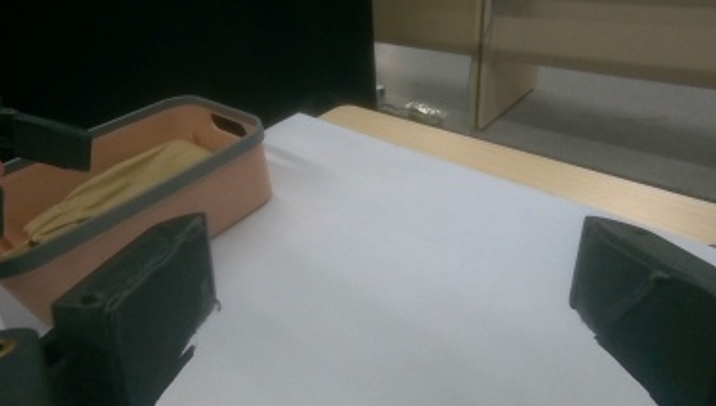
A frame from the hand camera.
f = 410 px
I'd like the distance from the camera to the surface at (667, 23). 129.5 cm.
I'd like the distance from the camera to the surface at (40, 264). 30.3 cm.
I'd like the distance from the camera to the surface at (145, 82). 101.9 cm.
